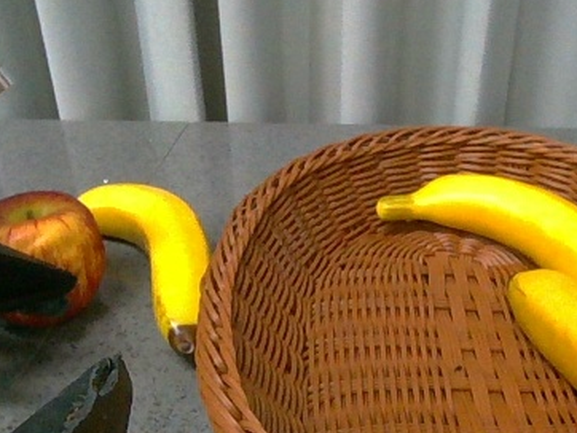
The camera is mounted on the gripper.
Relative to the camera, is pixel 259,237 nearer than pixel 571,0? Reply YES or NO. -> YES
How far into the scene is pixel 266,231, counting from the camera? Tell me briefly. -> 34.4 cm.
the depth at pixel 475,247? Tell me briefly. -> Its depth is about 39.5 cm.
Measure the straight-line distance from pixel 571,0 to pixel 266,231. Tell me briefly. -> approx 43.7 cm
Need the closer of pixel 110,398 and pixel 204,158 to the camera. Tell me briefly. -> Pixel 110,398 is closest.
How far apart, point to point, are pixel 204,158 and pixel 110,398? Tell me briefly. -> 48.2 cm or so.
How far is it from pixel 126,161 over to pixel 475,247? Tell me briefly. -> Looks like 31.7 cm.
